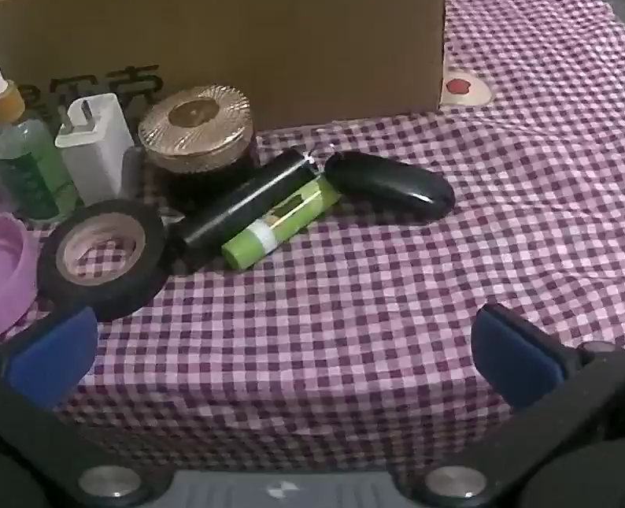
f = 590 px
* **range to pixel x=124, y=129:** 30.4 cm
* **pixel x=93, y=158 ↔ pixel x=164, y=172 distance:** 3.9 cm
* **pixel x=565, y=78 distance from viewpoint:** 34.4 cm
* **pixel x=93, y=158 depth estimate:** 28.1 cm
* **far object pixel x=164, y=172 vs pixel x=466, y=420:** Pixel x=164, y=172
